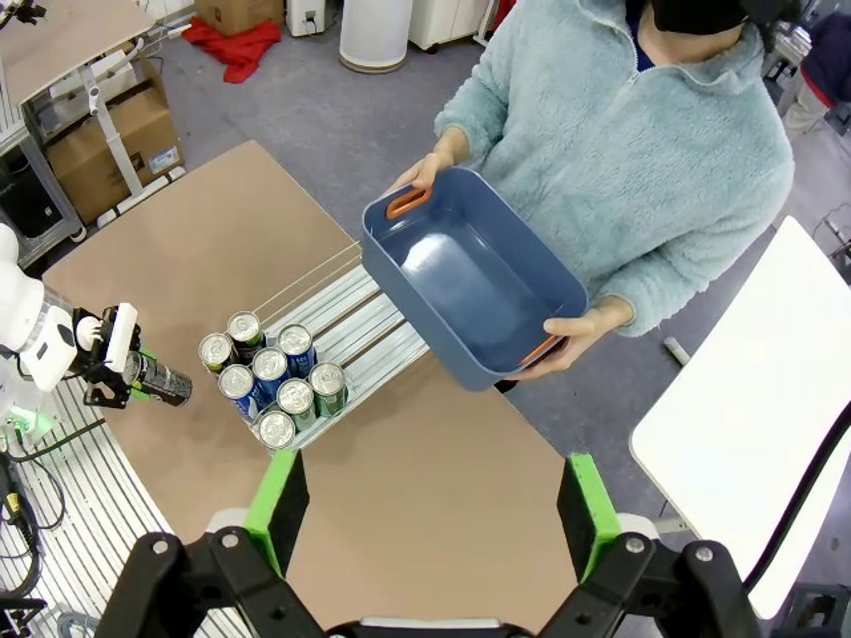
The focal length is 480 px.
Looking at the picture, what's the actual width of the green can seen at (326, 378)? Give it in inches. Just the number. 1.9
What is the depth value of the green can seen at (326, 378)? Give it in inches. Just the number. 26.4
